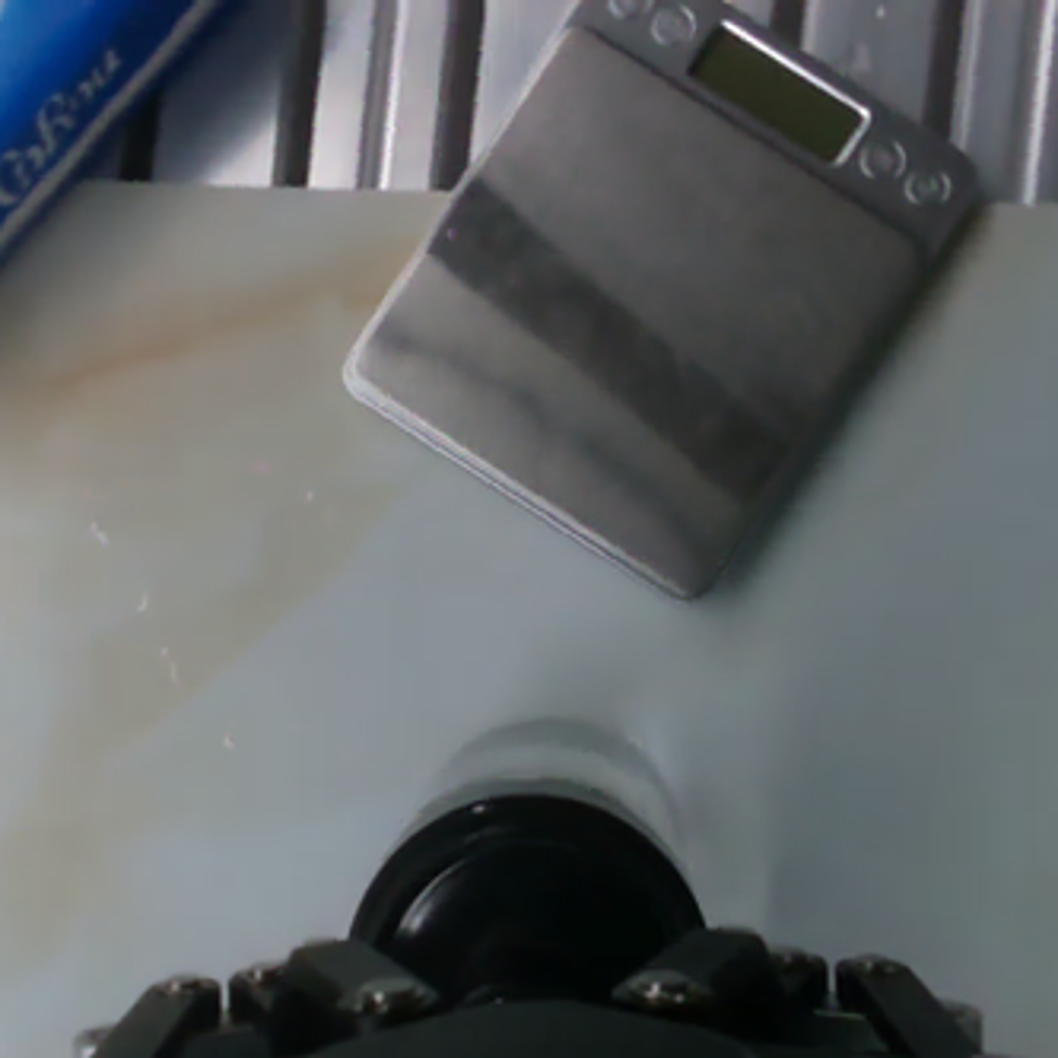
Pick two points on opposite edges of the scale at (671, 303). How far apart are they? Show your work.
True size ≈ 10.4 cm
Edge pixels: (479, 158), (846, 398)
Size in the image = √((846 − 479)² + (398 − 158)²) = 439 px
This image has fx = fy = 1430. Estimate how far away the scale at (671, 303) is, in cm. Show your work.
Distance from the camera = focal length × true size / size in the image = 1430 × 10.4 / 439 = 33.9 cm
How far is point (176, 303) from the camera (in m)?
0.359
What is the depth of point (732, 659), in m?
0.352
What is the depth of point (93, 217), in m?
0.360
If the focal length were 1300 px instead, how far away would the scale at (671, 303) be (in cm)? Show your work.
Distance from the camera = focal length × true size / size in the image = 1300 × 10.4 / 439 = 30.8 cm
